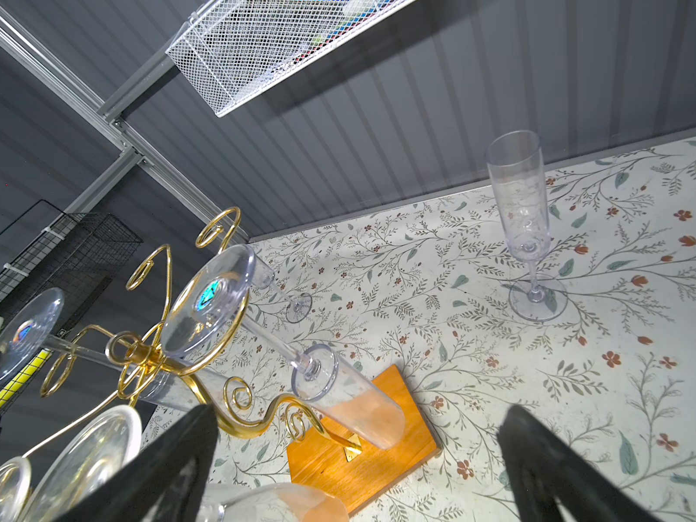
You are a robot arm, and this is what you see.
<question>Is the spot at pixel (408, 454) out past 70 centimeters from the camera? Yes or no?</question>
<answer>no</answer>
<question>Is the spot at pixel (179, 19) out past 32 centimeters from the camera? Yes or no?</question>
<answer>yes</answer>
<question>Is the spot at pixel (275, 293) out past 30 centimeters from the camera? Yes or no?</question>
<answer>yes</answer>
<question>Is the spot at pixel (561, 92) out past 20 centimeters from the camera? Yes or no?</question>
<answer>yes</answer>
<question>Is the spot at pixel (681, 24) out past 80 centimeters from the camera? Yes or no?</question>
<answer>no</answer>
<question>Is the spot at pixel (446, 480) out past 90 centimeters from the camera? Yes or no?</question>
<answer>no</answer>
